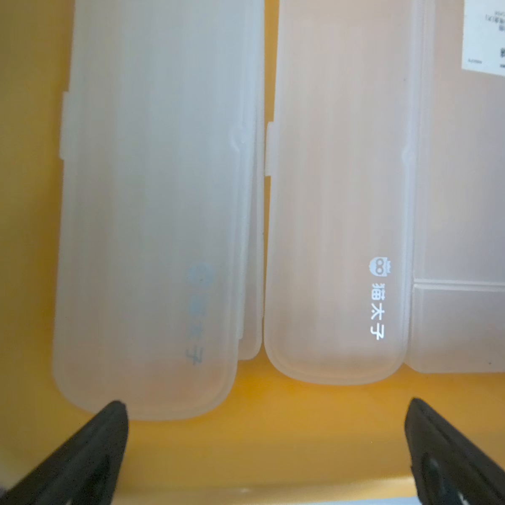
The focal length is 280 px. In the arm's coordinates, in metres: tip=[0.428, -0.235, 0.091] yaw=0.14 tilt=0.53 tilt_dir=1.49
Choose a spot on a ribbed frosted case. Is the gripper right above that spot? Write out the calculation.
Ribbed frosted case: pixel (158, 128)
Where the gripper would land: (254, 363)
Offset right in the picture ≈ -0.042 m
Offset up in the picture ≈ 0.099 m
Picture right, in the arm's axes = (cos(yaw), sin(yaw)) = (cos(0.14), sin(0.14)) = (0.990, 0.140)
Picture up, in the arm's axes = (-sin(yaw), cos(yaw)) = (-0.140, 0.990)
Move = offset right · picture right + offset up · picture up = -0.042 · (0.990, 0.140) + 0.099 · (-0.140, 0.990) = (-0.055, 0.092) m
Target = tip + move = (0.428, -0.235) + (-0.055, 0.092) = (0.373, -0.143) m
Length of the move = √((-0.055)² + 0.092²) = 0.107 m
Lined up (within 0.02 m)? 0.107 ≥ 0.02, so no
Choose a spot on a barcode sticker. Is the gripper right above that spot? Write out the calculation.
Barcode sticker: pixel (492, 22)
Where the gripper would land: (254, 363)
Offset right in the picture ≈ 0.122 m
Offset up in the picture ≈ 0.165 m
Picture right, in the arm's axes = (cos(yaw), sin(yaw)) = (cos(0.14), sin(0.14)) = (0.990, 0.140)
Picture up, in the arm's axes = (-sin(yaw), cos(yaw)) = (-0.140, 0.990)
Move = offset right · picture right + offset up · picture up = 0.122 · (0.990, 0.140) + 0.165 · (-0.140, 0.990) = (0.098, 0.180) m
Target = tip + move = (0.428, -0.235) + (0.098, 0.180) = (0.526, -0.055) m
Length of the move = √(0.098² + 0.180²) = 0.205 m
Lined up (within 0.02 m)? 0.205 ≥ 0.02, so no
